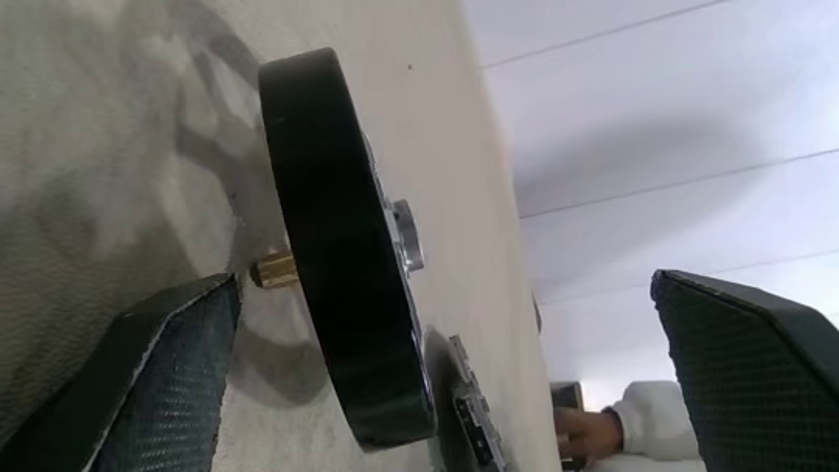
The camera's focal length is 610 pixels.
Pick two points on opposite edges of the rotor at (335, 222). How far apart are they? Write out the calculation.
True size ≈ 7.1 cm
Opposite edges: (322, 50), (351, 429)
Size in pixels = sqrt((351 - 322)^2 + (429 - 50)^2) = 380 px
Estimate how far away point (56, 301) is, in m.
0.077
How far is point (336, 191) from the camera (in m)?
0.097
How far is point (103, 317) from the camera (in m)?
0.084
